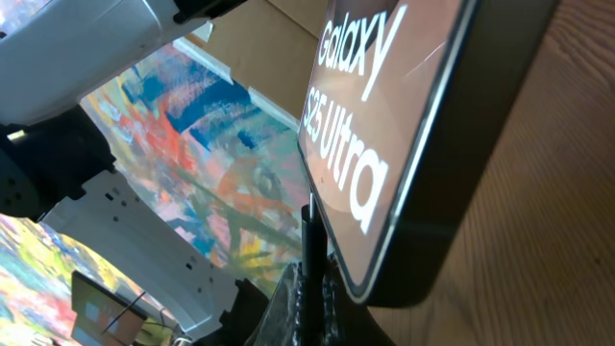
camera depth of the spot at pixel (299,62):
74 centimetres.
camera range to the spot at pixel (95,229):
29 centimetres.
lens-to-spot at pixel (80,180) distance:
29 centimetres.
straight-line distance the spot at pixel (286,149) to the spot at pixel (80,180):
66 centimetres.
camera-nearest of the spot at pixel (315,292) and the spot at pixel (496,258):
The spot at pixel (315,292).
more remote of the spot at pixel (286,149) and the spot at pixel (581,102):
The spot at pixel (286,149).
